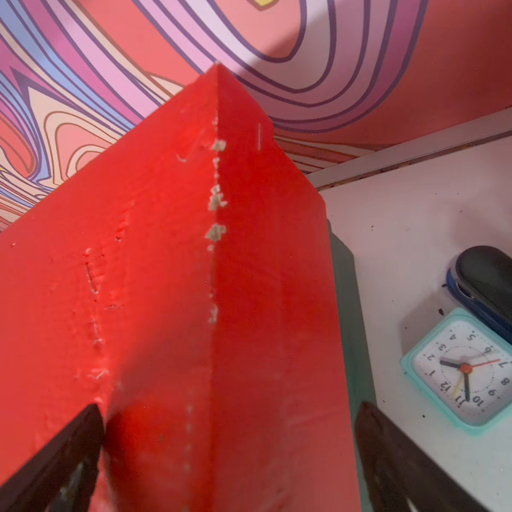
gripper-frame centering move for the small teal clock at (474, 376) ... Right by 16.4 centimetres, down by 6.8 centimetres
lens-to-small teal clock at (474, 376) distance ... 19.6 centimetres
